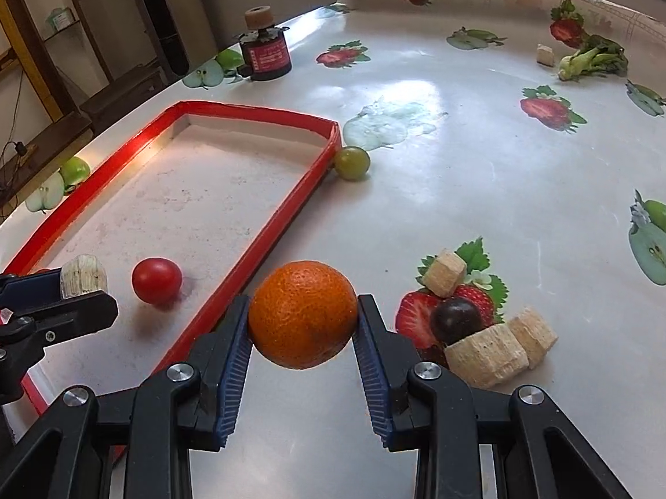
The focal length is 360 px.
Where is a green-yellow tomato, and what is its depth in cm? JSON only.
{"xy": [352, 162], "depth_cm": 26.3}
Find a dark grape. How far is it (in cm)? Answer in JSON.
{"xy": [457, 318], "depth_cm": 16.1}
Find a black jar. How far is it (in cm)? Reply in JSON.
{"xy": [265, 46], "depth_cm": 39.6}
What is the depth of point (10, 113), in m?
1.47
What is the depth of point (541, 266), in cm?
18.8
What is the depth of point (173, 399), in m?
0.07
